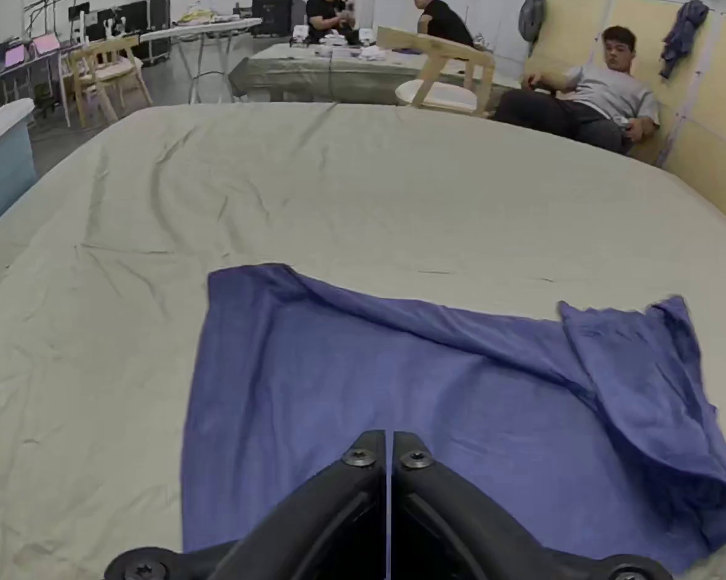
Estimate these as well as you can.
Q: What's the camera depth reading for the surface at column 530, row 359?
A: 30.5 cm
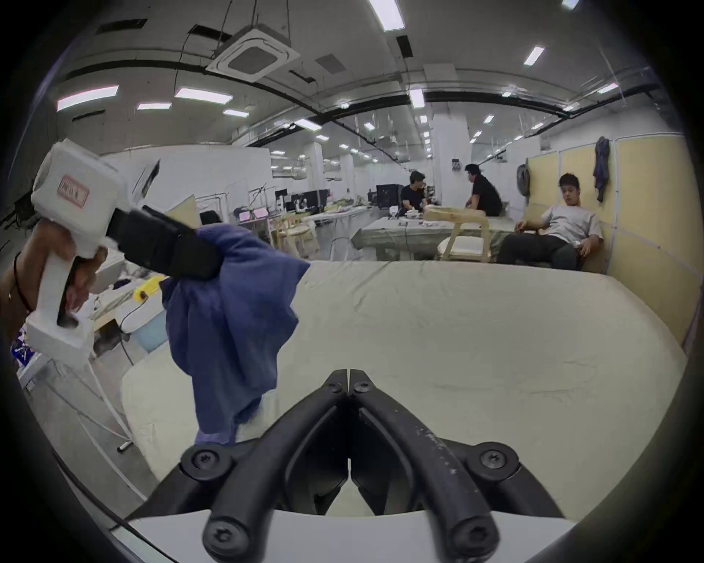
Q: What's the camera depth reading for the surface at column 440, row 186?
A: 554.5 cm
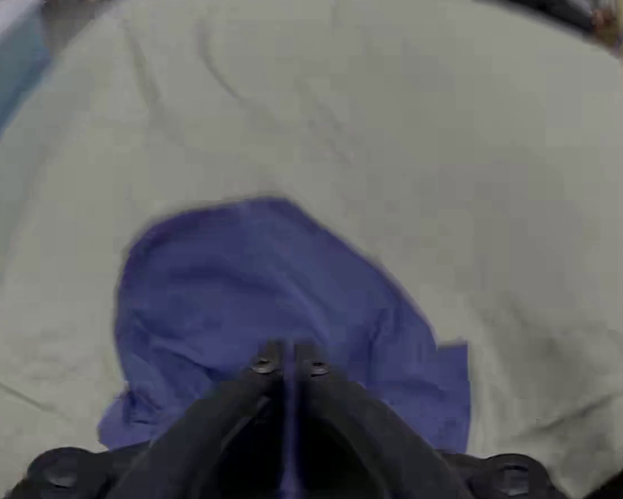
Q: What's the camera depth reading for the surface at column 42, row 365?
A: 21.4 cm
